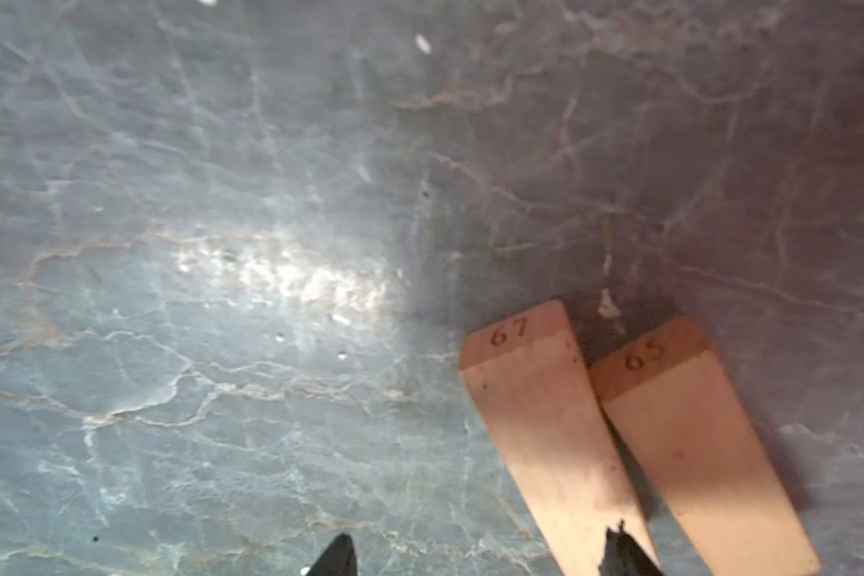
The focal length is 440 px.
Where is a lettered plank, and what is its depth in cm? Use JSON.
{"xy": [521, 365], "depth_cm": 9.2}
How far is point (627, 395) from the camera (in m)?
0.094
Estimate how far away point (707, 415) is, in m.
0.095
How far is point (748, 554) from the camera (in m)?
0.114
